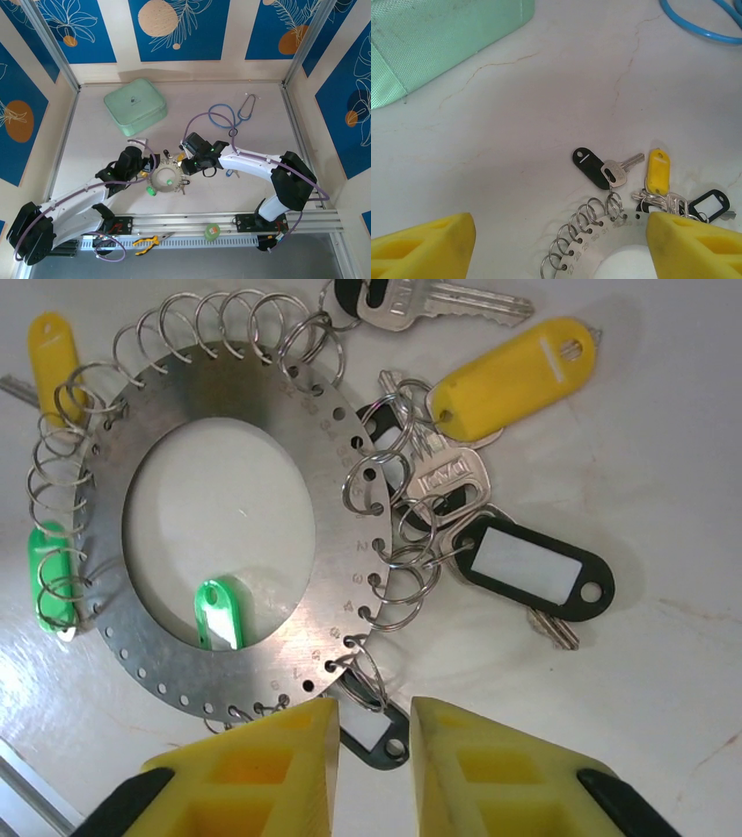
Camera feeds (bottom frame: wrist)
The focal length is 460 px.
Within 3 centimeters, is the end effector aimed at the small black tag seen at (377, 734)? no
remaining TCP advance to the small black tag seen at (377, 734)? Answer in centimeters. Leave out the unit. 4.6
